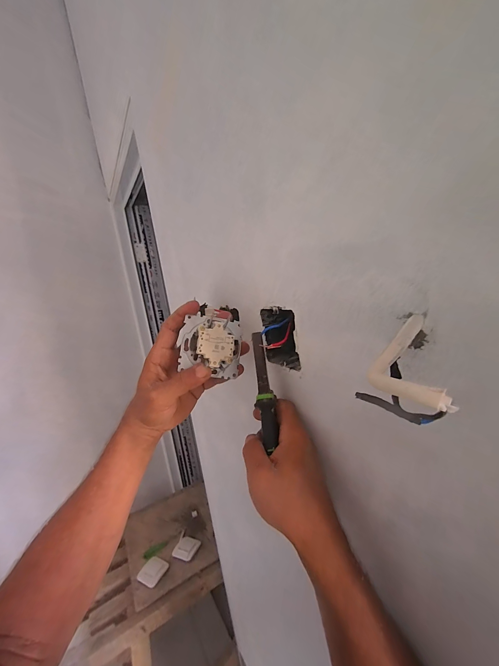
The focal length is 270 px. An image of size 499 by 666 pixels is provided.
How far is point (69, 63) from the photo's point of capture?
1017 mm

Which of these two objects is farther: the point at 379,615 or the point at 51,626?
the point at 51,626

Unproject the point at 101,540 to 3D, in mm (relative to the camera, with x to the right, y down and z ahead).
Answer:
(-155, 217, 288)

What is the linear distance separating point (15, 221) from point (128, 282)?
440mm

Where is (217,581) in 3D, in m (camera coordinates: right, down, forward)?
(-0.107, 0.831, 0.920)

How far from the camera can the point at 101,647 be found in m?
0.77

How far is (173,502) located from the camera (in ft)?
3.91

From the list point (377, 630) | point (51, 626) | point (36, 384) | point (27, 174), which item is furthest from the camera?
point (36, 384)

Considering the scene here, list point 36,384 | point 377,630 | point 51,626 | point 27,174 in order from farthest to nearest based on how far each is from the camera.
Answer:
point 36,384, point 27,174, point 51,626, point 377,630

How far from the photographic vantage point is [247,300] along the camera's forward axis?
0.35 m

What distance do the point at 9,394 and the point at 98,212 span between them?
0.85 m

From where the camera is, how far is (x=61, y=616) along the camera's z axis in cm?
26.1

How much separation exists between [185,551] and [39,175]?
1496 mm

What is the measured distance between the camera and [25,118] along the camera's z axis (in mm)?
993

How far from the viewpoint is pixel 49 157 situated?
41.90 inches

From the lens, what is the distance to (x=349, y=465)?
0.25m

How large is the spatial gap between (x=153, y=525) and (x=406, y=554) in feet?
3.96

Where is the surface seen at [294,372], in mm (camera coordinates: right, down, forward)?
(48, 42, 293)

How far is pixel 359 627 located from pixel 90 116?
62.00 inches

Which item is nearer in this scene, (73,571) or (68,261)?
(73,571)

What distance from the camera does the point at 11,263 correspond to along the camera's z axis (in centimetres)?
106.9

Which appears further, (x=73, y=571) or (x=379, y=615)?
(x=73, y=571)

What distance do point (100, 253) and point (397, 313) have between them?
1.34 metres
